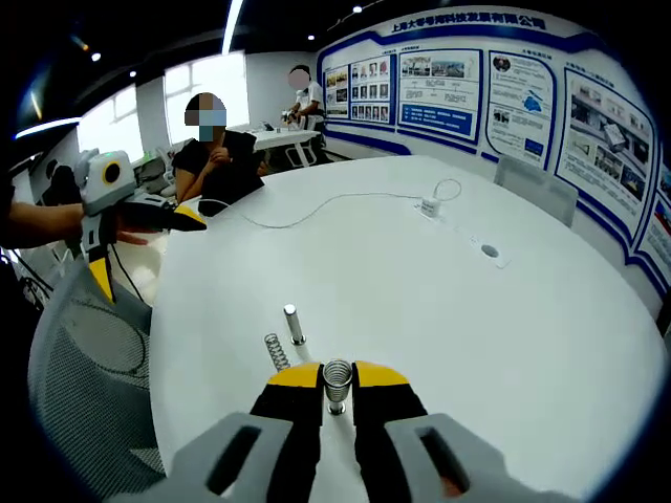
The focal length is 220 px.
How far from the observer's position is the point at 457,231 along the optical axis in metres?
0.426

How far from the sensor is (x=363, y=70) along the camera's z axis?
2436mm

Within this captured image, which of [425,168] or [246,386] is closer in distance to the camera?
[246,386]

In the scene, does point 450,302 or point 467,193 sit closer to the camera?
point 450,302

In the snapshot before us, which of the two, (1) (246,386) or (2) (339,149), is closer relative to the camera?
(1) (246,386)

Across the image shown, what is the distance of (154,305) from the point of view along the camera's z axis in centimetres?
26.8

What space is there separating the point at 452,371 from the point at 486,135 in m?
2.242

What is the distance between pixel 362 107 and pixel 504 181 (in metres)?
2.994

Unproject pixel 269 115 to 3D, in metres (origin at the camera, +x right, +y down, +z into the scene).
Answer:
(-1.415, -2.935, 3.648)

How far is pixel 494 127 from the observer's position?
138.5 centimetres

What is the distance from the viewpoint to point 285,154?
2.180m

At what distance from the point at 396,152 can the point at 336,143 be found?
1767mm

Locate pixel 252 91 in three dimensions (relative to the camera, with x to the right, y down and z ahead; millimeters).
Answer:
(-1726, -3327, 3176)

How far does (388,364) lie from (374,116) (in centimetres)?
341.1

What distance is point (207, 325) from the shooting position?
24.9cm

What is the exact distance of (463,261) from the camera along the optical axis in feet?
1.130

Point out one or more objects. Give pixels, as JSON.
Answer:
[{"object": "held spring", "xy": [336, 380]}]

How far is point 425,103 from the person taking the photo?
193.2 centimetres
